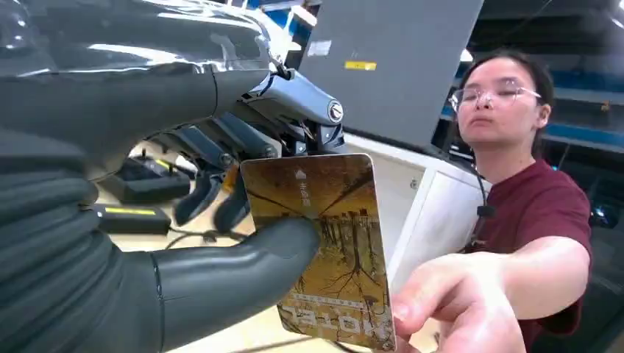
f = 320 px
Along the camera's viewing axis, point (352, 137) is 45.4 cm out.
